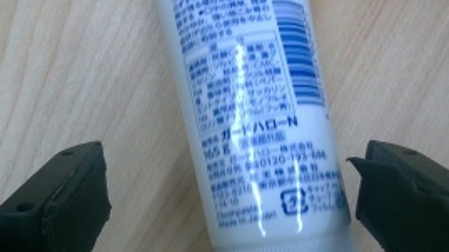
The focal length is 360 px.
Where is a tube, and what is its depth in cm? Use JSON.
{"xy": [262, 159], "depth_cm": 9.0}
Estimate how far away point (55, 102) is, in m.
0.130
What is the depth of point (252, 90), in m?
0.093
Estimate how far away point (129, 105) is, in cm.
12.9
